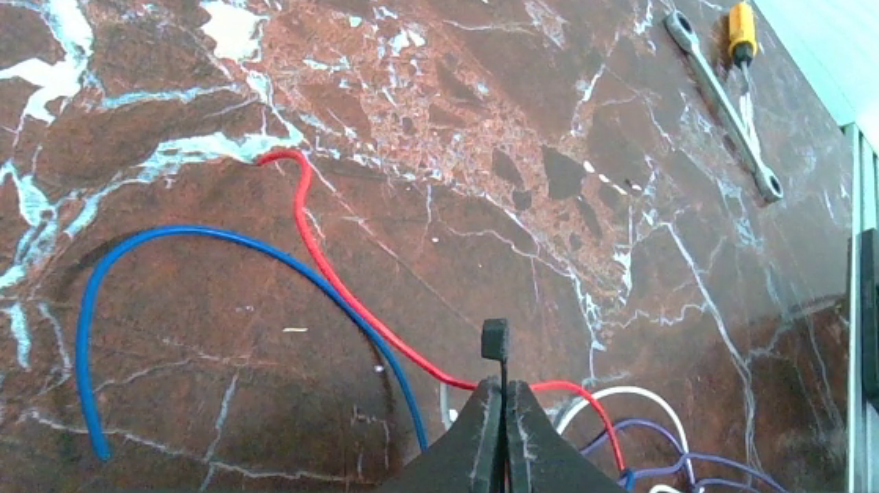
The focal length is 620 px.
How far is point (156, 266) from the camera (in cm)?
13.1
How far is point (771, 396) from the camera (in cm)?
29.6
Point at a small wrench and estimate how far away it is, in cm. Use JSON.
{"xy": [676, 24], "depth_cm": 38.1}
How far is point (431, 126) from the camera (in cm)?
20.6
